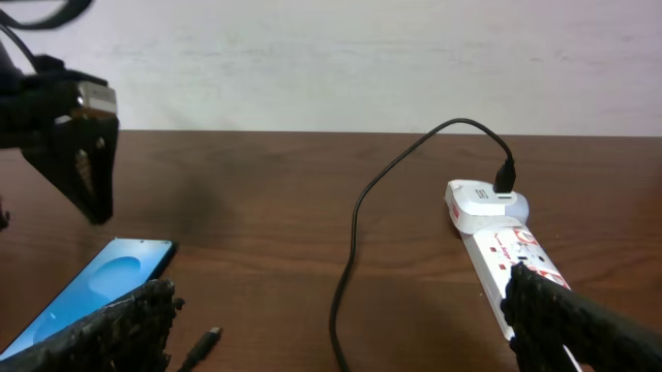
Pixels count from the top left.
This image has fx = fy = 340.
[INFO] the phone along-axis offset from the fingertips: 7.5 in.
[INFO] forward reach from fingertips to the black plug at x=504, y=182: 8.6 in.
[INFO] the black plug at x=504, y=182 left-right offset from the gripper axis: 6.5 in to the right.
[INFO] lateral correction for the phone: Left.
